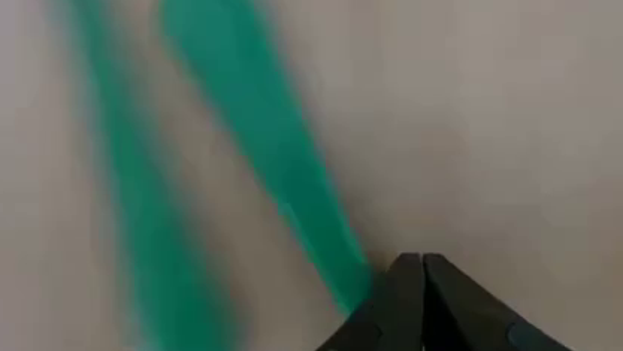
What's the camera's distance to the point at 250,175? Answer in a sentence.
The range from the camera to the point at 250,175 is 4.6 in.
I need to know: is the point at 254,347 over 2.6 in from the camera?
yes
Estimate the camera's range to the point at 335,29. Answer in a sentence.
The picture puts the point at 335,29 at a depth of 4.4 in.
Depth to the point at 87,327, please. Answer in a sentence.
The point at 87,327 lies at roughly 4.9 in from the camera.
How far off is the point at 177,253 from whoever took this picture? Answer in a sentence.
From where the picture was taken, the point at 177,253 is about 4.7 in away.
